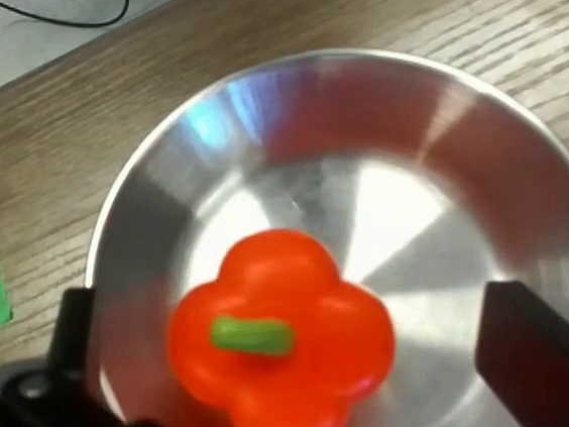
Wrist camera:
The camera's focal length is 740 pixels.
Prompt: Taking 400 millimeters as the threshold, is the spot at (317,85) beyond it from the camera? Answer yes or no.
Response: no

Prompt: Taking 100 millimeters as the threshold, is the pan at pixel (404,246) beyond it from the camera? Answer yes or no.
Response: yes

Prompt: Taking 100 millimeters as the threshold, is the spot at (20,127) beyond it from the camera? Answer yes or no.
Response: yes

Prompt: Taking 270 millimeters as the threshold, is the spot at (304,390) beyond it from the camera? Answer yes or no.
Response: no

Prompt: Taking 470 millimeters as the threshold, is the spot at (132,306) beyond it from the camera? Answer yes or no.
Response: no

